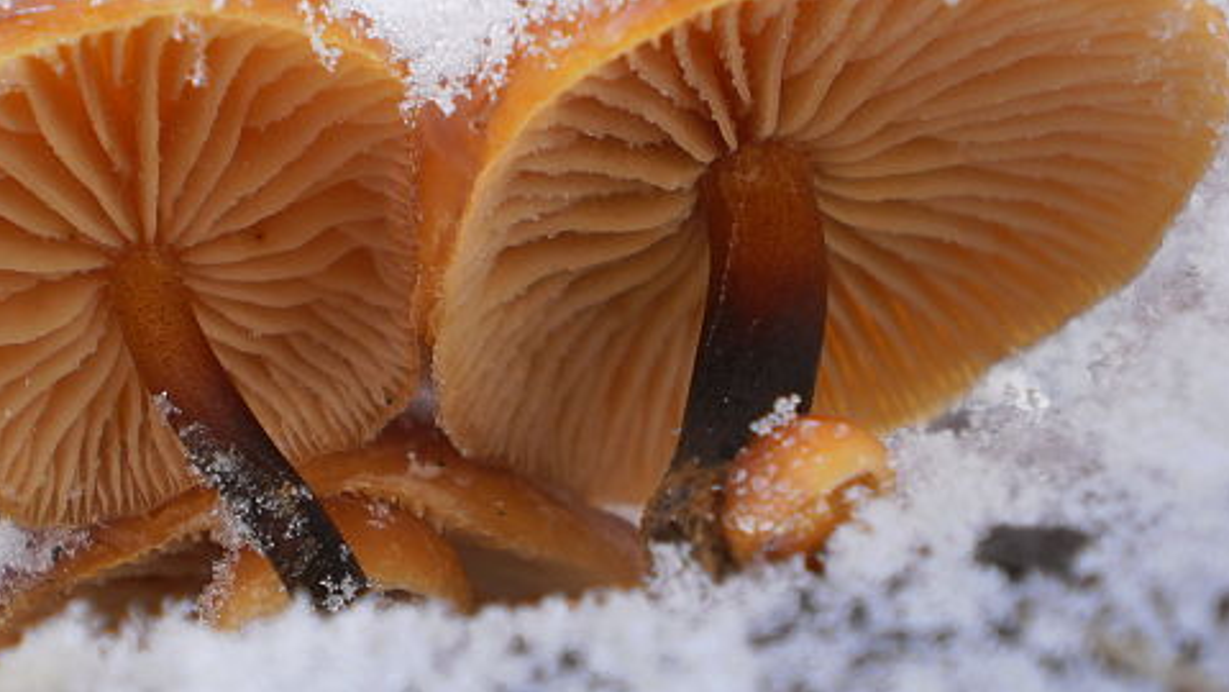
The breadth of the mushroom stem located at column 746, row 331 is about 0.6 cm.
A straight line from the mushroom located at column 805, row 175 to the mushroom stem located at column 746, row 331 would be 0.9 cm long.
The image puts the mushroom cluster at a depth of 9.4 cm.
